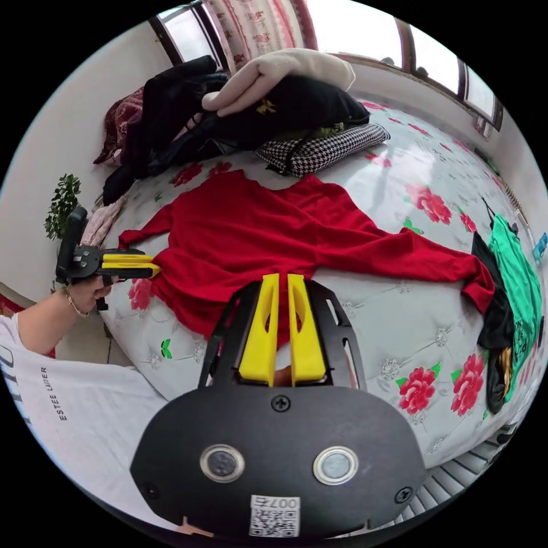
In terms of distance to the camera, between the spot at pixel (x=197, y=250) and the spot at pixel (x=330, y=249) the larger belongs to the spot at pixel (x=197, y=250).
Looking at the spot at pixel (x=354, y=262) and the spot at pixel (x=398, y=174), what sits nearer the lens is the spot at pixel (x=354, y=262).
The z-distance from the camera to the spot at pixel (x=401, y=210) is 10 inches.
In camera coordinates, the spot at pixel (x=383, y=192) has a depth of 11 inches.
